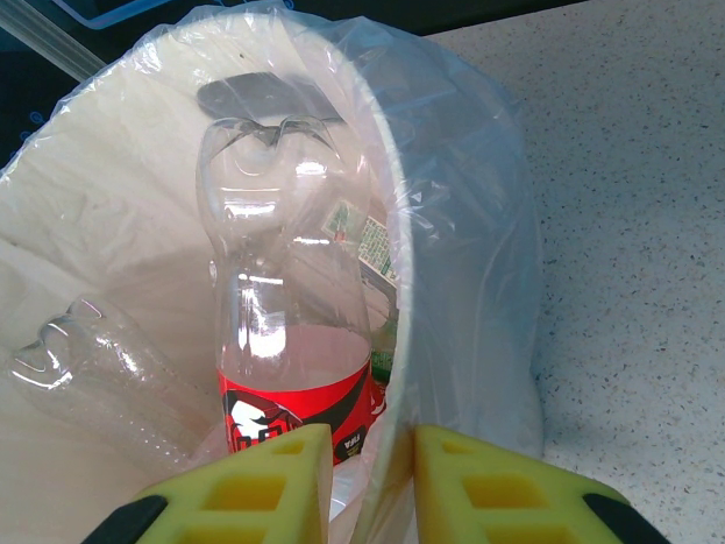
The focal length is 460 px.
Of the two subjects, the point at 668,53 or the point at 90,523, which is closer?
the point at 90,523

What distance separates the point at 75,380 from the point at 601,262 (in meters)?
0.374

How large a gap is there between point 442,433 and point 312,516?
2.9 cm

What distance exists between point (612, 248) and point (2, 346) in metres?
0.413

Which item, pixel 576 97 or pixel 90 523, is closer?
pixel 90 523

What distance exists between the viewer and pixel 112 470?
259 mm

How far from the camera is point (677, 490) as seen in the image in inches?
11.27

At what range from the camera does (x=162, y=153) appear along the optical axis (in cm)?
24.8

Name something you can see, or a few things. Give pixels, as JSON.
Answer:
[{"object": "clear liner", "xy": [468, 227]}]

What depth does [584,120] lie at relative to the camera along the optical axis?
0.409 meters

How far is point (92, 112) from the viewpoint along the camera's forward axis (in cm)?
22.5

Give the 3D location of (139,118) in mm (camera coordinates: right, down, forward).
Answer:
(-114, -78, 232)

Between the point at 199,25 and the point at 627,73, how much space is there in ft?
1.258

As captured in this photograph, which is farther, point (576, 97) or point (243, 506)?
point (576, 97)

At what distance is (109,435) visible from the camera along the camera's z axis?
261 mm

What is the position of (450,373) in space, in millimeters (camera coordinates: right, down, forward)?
(21, 25, 110)

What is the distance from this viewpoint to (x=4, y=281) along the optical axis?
0.793 feet

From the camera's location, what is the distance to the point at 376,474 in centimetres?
8.2
